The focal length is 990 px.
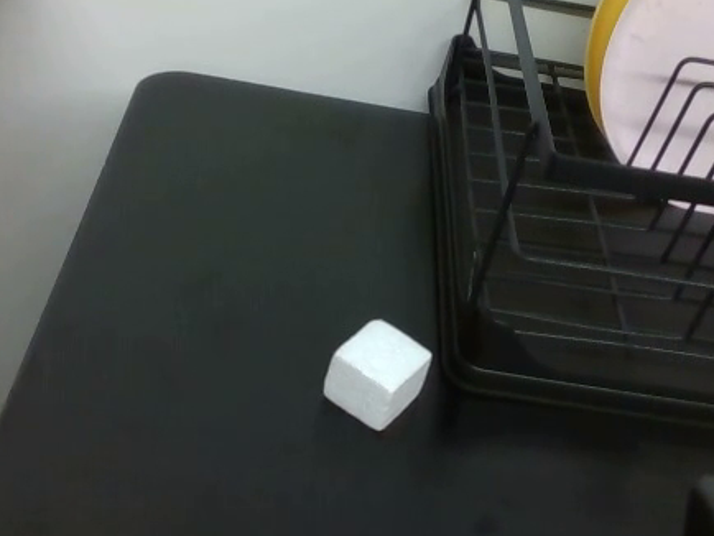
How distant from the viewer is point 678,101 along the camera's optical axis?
0.630m

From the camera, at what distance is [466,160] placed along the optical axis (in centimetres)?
61.0

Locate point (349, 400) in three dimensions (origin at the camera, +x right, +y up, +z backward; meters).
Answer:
(-0.003, -0.062, -0.463)

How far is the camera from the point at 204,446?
17.20 inches

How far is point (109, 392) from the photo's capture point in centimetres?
45.3

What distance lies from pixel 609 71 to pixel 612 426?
237mm

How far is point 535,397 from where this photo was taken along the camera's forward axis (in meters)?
0.492

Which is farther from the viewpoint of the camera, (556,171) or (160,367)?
(160,367)

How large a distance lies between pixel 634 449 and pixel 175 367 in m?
0.224

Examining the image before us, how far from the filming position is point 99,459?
422mm

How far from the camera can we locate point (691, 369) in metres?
0.506

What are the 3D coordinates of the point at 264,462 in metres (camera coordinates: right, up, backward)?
(-0.041, -0.086, -0.435)

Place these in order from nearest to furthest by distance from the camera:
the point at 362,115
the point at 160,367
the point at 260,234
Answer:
1. the point at 160,367
2. the point at 260,234
3. the point at 362,115

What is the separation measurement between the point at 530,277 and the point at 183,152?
234 millimetres

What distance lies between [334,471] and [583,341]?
142mm

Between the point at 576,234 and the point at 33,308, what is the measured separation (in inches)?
19.96

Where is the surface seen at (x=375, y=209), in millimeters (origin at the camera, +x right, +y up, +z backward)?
(12, 36, -608)

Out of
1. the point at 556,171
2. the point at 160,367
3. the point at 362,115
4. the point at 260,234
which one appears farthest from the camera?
the point at 362,115

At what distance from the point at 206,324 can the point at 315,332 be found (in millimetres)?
55

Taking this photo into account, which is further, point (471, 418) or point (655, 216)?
point (655, 216)

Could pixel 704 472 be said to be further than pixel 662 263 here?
No

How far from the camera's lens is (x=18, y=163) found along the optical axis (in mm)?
786

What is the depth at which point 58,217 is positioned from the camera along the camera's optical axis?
818mm
